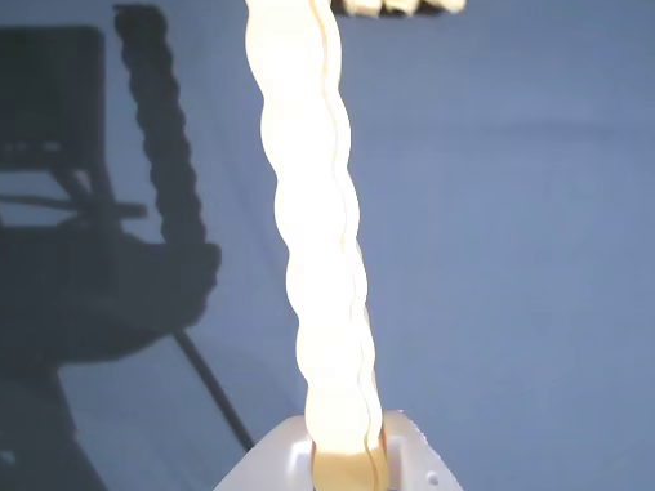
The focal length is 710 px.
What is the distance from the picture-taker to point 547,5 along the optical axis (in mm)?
214

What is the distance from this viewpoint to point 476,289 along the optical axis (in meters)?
0.230

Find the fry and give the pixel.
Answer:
[313, 219]

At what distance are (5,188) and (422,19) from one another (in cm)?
16.1

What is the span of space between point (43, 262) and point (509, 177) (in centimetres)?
16.8

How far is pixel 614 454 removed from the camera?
235 mm

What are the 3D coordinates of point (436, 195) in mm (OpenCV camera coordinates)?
(35, -16, 227)

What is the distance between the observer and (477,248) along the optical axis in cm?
22.8

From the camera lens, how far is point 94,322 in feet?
0.795

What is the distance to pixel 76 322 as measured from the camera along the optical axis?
0.797 feet

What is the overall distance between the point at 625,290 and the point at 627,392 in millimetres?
38

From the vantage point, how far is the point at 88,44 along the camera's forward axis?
225mm

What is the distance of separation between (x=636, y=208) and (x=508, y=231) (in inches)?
1.83

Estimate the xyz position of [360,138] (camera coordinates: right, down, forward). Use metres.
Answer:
(0.010, -0.034, 0.225)

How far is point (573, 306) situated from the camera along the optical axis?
22.8 cm
